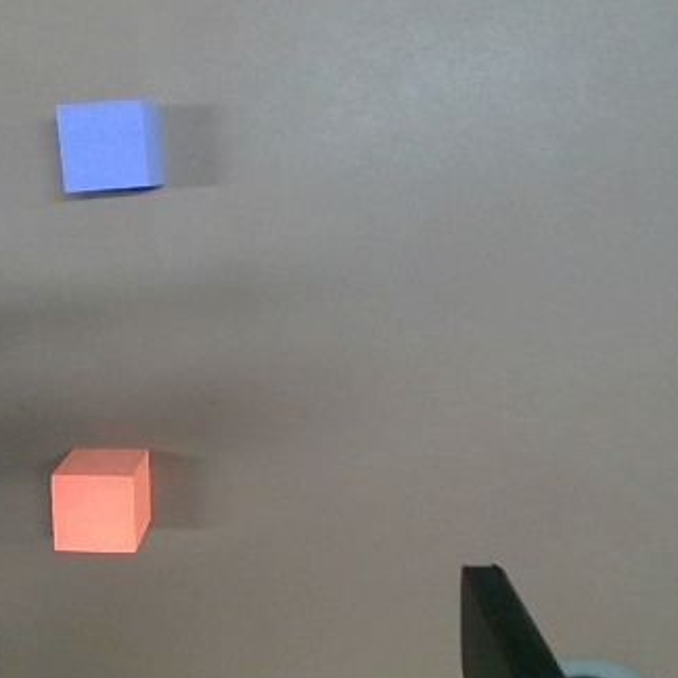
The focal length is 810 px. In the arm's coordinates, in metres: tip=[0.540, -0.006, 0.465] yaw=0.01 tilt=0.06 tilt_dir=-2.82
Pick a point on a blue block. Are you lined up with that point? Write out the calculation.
Blue block: pixel (107, 139)
Going straight down, the gripper lands at: (294, 283)
Offset right in the image ≈ -0.124 m
Offset up in the image ≈ 0.108 m
Image right, in the arm's axes = (cos(yaw), sin(yaw)) = (cos(0.01), sin(0.01)) = (1.000, 0.010)
Image up, in the arm's axes = (-sin(yaw), cos(yaw)) = (-0.010, 1.000)
Move = offset right · image right + offset up · image up = -0.124 · (1.000, 0.010) + 0.108 · (-0.010, 1.000) = (-0.125, 0.107) m
Target = tip + move = (0.540, -0.006) + (-0.125, 0.107) = (0.415, 0.101) m
Distance to move = √((-0.125)² + 0.107²) = 0.165 m
Lined up (within 0.02 m)? 0.165 ≥ 0.02, so no
